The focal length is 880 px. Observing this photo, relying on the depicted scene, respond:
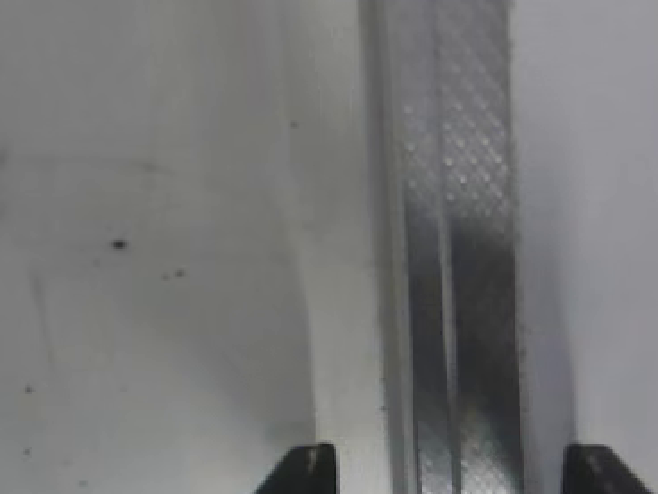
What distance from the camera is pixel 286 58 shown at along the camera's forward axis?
0.130 meters

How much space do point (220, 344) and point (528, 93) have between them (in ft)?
0.195

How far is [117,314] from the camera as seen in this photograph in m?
0.134

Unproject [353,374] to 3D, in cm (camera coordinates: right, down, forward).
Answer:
(0.4, 2.0, 13.7)

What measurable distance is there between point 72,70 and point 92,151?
1.1 centimetres

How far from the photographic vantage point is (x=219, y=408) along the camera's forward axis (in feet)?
0.448

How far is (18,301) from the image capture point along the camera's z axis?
13.3cm

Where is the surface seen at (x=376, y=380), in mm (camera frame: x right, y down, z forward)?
(7, 21, 137)

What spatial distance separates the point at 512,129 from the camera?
129mm

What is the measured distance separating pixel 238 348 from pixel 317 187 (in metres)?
0.027

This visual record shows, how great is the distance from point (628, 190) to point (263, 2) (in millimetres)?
61

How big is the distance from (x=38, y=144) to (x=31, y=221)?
0.011 metres

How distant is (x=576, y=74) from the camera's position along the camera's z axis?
0.425 ft

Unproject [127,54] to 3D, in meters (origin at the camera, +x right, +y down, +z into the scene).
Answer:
(-0.028, -0.027, 0.129)

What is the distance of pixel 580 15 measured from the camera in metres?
0.129

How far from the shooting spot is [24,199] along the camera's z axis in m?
0.131

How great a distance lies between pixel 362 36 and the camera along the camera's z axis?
0.425 ft
